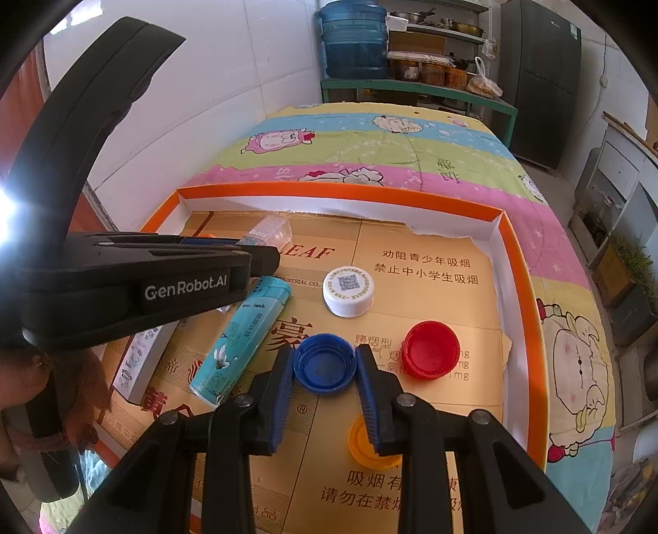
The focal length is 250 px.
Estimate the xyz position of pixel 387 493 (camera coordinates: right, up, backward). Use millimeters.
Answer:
(29, -99, -88)

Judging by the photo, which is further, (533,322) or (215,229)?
(215,229)

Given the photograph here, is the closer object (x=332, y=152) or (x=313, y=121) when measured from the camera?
(x=332, y=152)

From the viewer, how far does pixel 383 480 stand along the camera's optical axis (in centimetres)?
9.3

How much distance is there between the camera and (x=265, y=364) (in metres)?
0.13

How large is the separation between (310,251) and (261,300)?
59 mm

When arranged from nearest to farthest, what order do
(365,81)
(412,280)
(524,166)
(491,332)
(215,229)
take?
(491,332) < (412,280) < (215,229) < (365,81) < (524,166)

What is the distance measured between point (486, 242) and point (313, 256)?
137 millimetres

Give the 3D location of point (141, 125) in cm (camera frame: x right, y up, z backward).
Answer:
(-24.0, 20.9, -20.7)

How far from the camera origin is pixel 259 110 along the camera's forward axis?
460mm

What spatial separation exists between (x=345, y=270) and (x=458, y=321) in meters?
0.08

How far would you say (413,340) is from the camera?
0.12m

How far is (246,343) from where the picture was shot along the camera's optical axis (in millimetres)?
128

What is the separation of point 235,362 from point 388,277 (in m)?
0.11

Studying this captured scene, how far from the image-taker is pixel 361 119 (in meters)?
0.38

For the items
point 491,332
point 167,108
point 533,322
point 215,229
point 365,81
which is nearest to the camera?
point 533,322

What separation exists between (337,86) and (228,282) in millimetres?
1065

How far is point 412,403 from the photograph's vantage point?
75mm

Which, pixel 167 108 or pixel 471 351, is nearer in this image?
pixel 471 351

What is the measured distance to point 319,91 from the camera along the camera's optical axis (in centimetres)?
77.5

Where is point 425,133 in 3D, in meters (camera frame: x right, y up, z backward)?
(0.161, 0.250, -0.333)

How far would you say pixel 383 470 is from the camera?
96mm

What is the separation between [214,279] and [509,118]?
1.18m
